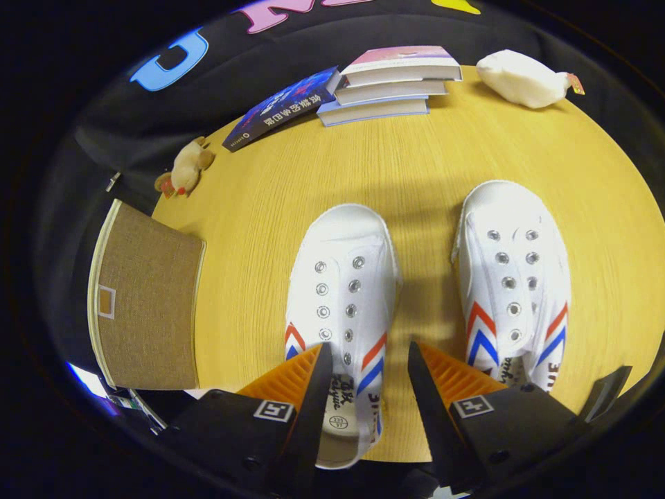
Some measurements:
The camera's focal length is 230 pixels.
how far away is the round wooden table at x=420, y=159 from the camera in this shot approx. 223 mm
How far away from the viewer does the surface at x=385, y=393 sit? approx. 151 mm
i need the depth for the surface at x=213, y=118 approx. 614 mm
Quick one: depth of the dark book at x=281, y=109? approx. 316 mm
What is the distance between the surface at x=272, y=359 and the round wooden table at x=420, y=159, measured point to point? approx. 294 mm
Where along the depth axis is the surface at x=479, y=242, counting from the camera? approx. 129 mm
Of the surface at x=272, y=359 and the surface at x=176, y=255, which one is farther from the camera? the surface at x=176, y=255
